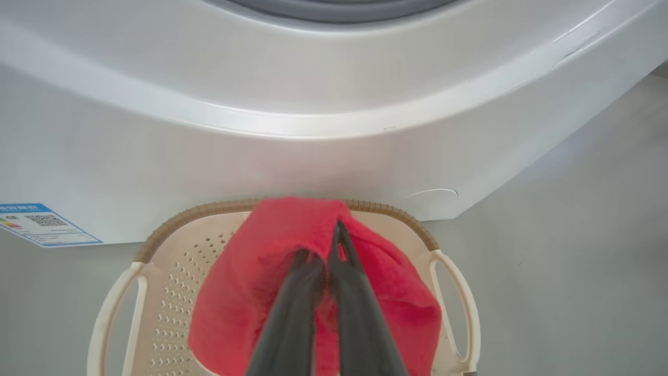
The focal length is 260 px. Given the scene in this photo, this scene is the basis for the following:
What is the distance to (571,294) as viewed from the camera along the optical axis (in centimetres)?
43.2

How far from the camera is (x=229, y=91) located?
0.17 metres

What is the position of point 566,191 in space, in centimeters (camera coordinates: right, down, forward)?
(52.6, 0.9, 57.1)

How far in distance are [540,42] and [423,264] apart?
0.697ft

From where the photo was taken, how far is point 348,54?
0.17 meters

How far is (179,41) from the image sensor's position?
0.14 meters

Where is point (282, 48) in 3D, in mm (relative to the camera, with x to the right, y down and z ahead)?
(-31, -84, 153)

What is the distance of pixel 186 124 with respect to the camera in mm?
167

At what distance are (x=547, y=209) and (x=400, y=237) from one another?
441mm

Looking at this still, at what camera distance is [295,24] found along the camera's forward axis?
142 millimetres

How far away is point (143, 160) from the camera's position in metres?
0.18

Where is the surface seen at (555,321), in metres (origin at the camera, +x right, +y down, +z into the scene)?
(0.352, 0.212, 0.400)

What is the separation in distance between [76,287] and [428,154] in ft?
1.41

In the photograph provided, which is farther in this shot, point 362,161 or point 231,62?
point 362,161

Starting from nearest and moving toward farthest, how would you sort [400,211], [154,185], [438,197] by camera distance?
[154,185], [400,211], [438,197]

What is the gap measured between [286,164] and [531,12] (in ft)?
0.68

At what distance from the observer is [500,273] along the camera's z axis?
42.5cm

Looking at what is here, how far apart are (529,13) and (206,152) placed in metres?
0.24

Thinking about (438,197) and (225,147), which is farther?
(438,197)

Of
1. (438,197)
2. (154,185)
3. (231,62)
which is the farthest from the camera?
(438,197)

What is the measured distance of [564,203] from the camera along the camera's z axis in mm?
550

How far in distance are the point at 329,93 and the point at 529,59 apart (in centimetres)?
14.8

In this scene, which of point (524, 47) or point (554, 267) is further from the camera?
point (554, 267)
